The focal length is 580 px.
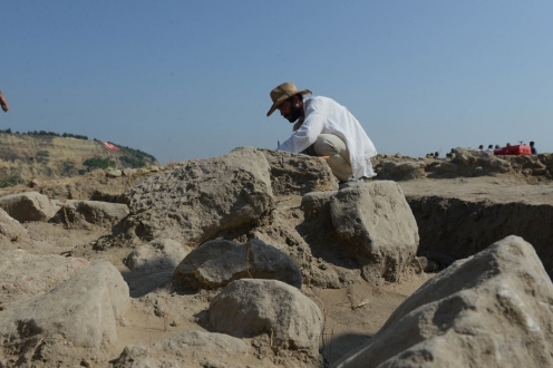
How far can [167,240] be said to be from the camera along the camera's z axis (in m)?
3.84

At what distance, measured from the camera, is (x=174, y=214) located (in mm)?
4042

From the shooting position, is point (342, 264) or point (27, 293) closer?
point (27, 293)

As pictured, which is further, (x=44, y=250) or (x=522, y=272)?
(x=44, y=250)

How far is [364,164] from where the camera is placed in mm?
5783

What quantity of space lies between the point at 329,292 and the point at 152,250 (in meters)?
1.18

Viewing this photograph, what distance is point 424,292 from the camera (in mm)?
2298

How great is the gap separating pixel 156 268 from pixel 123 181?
23.8ft

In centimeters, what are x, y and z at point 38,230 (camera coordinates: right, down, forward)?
(-244, 47, 588)

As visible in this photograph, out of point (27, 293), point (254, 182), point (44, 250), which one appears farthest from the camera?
point (44, 250)

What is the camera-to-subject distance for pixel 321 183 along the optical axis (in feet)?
16.9

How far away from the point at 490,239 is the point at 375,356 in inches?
195

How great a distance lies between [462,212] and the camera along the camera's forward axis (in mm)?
6838

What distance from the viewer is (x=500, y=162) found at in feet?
33.2

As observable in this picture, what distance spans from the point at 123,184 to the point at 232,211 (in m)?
6.88

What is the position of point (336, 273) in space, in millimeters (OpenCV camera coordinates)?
(398, 600, 3887)

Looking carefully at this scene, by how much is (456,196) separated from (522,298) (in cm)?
553

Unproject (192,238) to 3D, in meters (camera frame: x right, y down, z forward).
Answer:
(-0.58, 0.37, 3.98)

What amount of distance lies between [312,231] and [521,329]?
8.38 feet

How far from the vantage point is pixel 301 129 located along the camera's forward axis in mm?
5442

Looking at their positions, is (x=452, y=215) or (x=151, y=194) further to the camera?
(x=452, y=215)

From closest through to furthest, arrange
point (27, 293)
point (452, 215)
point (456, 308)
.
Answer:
1. point (456, 308)
2. point (27, 293)
3. point (452, 215)

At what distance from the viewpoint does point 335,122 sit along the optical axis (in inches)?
223
